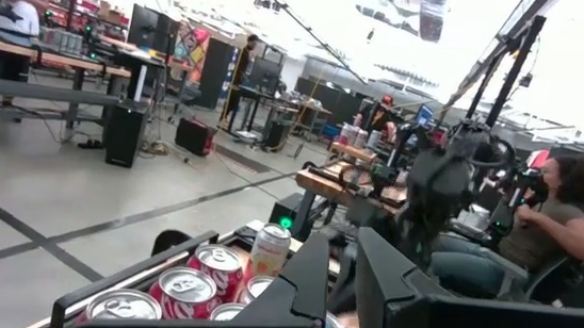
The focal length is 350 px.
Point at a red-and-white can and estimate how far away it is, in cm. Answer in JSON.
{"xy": [183, 289], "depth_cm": 32.0}
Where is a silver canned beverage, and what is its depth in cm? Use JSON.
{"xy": [269, 249], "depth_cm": 62.5}
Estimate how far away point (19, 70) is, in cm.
311.9
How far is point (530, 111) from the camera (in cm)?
459.3
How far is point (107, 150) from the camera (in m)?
3.46
